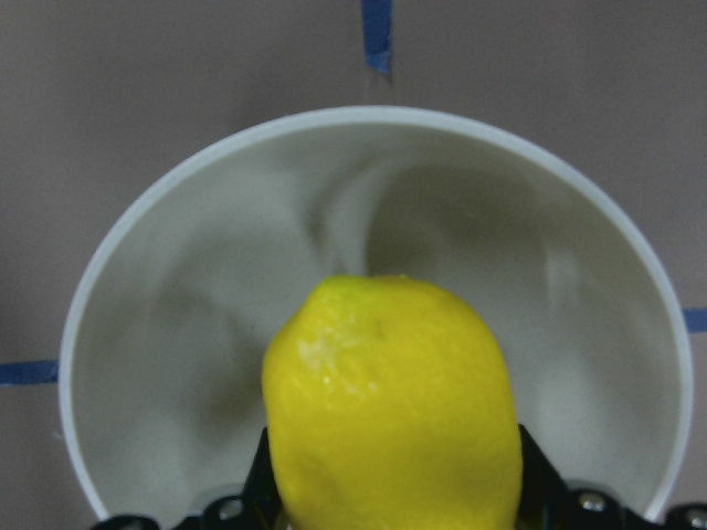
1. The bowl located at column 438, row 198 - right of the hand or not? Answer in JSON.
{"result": true}
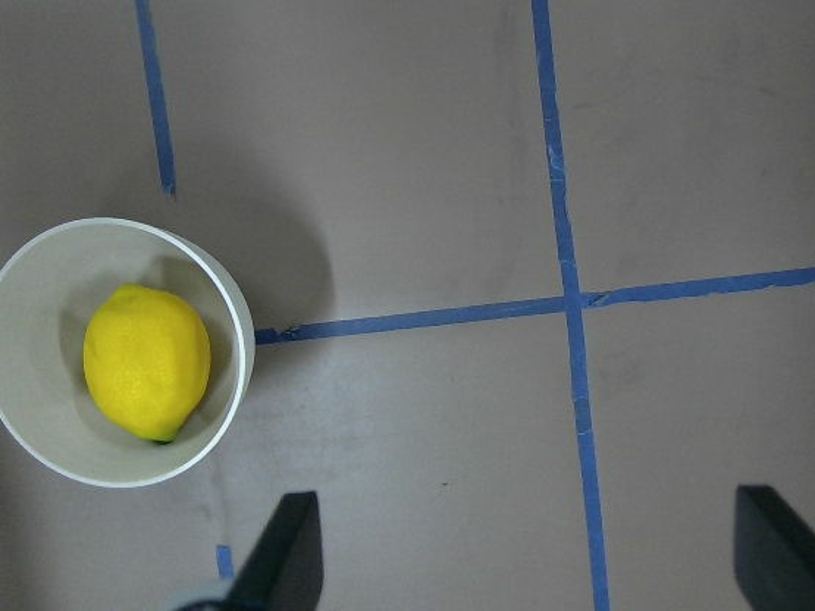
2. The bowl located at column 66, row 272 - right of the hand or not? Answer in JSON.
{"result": false}
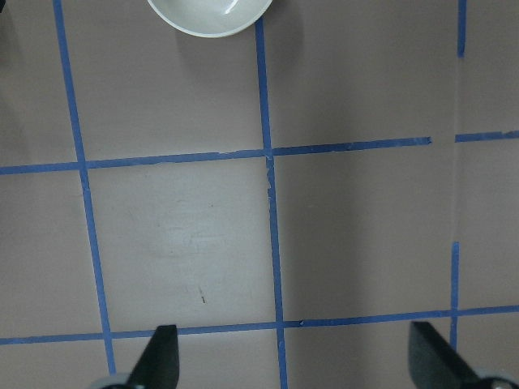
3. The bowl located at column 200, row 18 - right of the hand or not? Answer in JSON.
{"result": false}
